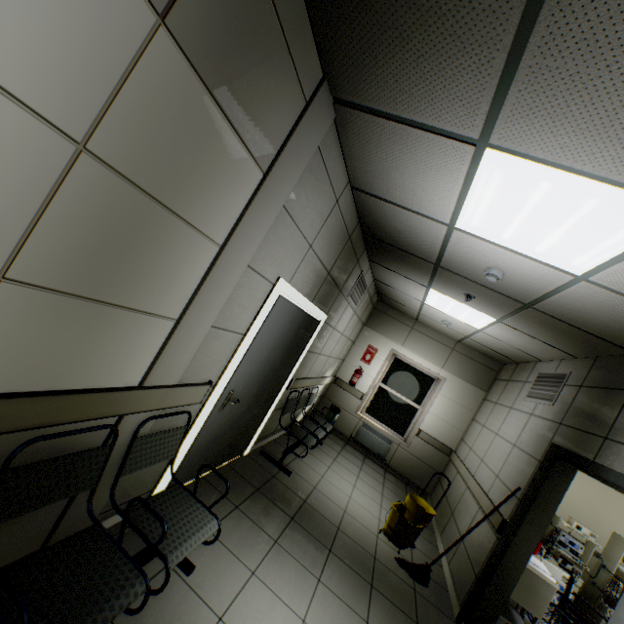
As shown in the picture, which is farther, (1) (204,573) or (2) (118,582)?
(1) (204,573)

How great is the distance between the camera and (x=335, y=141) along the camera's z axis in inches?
93.0

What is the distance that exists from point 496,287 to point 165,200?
3203 mm

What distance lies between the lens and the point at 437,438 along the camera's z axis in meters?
6.82

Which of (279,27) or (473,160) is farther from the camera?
(473,160)

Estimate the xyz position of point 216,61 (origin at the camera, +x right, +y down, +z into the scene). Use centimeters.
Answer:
(-39, -102, 127)

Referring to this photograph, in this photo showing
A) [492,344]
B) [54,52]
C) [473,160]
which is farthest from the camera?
[492,344]

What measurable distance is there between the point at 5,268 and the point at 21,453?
0.90 m

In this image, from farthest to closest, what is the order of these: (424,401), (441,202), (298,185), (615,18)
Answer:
(424,401) > (441,202) > (298,185) > (615,18)

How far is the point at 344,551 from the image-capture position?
3445mm

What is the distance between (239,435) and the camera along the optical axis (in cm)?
368

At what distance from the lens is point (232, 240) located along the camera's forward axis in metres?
1.84

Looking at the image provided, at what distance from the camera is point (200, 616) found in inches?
79.0

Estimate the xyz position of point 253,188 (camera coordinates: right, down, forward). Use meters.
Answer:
(-0.34, -0.73, 1.84)

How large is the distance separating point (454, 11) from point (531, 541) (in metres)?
4.37

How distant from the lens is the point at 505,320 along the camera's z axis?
4.05 metres

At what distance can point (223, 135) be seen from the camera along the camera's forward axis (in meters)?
1.47

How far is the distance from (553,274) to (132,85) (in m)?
2.94

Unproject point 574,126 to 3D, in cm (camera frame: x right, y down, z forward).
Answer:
(113, -80, 134)

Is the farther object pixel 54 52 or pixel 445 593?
pixel 445 593

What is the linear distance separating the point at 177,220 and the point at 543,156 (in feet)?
6.00

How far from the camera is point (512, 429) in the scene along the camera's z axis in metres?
4.61

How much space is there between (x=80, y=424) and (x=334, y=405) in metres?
6.02
